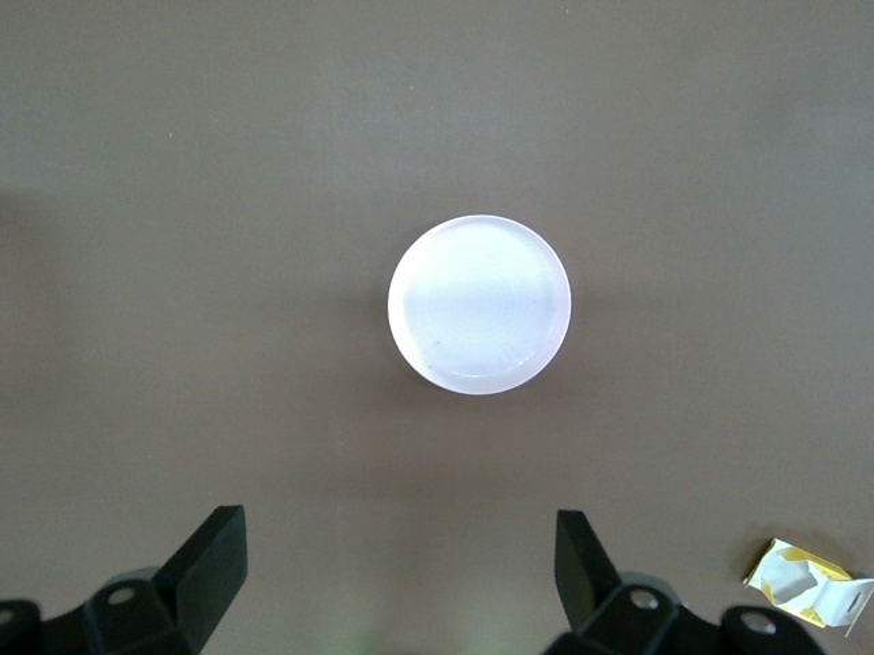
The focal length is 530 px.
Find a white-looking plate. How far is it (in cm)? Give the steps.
Pixel: (481, 289)
Edges: (388, 304), (570, 304)
Apparent span = 570 - 388 = 182 px
Real span ≈ 18.5 cm
Distance = focal length * real span / apparent span = 530 * 18.5 / 182 = 53.9 cm
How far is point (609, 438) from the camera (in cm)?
58.3
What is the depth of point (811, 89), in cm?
50.2
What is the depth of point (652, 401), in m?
0.573
